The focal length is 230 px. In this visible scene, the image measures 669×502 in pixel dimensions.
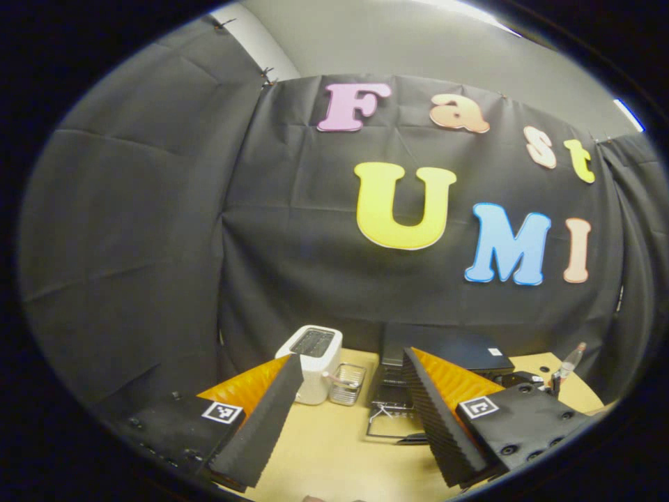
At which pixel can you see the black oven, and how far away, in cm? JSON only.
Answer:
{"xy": [442, 348], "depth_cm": 46.1}

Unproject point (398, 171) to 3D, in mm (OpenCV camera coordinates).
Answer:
(214, -311, 694)

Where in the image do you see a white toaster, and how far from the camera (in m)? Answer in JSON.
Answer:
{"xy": [316, 354], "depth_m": 0.479}

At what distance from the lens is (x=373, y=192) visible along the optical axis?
28.24 inches

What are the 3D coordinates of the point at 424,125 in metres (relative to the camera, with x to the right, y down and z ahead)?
(0.330, -0.541, 0.663)

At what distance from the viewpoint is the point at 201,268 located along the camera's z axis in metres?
0.664

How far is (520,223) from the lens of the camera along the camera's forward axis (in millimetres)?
611

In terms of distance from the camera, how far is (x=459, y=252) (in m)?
0.667

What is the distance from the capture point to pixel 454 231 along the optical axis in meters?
0.668

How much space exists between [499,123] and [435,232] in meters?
0.640

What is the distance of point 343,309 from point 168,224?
0.665m

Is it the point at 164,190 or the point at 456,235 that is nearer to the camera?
the point at 164,190

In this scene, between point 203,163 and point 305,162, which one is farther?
point 305,162

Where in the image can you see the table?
[324, 460]

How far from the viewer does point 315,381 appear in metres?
0.435

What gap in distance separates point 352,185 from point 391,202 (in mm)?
147

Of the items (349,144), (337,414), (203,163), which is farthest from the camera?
(349,144)

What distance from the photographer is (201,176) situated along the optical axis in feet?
2.022

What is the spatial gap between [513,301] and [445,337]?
1.238 ft

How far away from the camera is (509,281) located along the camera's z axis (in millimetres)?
622
